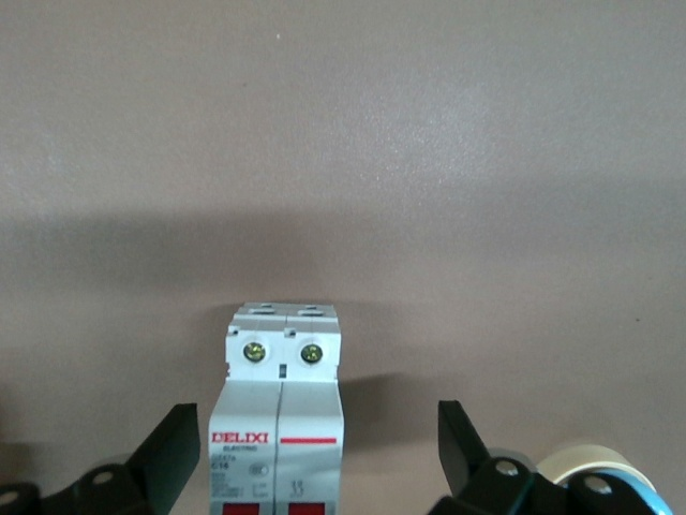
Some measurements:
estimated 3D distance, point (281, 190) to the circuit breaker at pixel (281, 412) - 8.4 cm
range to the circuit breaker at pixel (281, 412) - 11.3 cm
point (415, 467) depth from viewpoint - 18.4 cm
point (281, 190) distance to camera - 16.1 cm
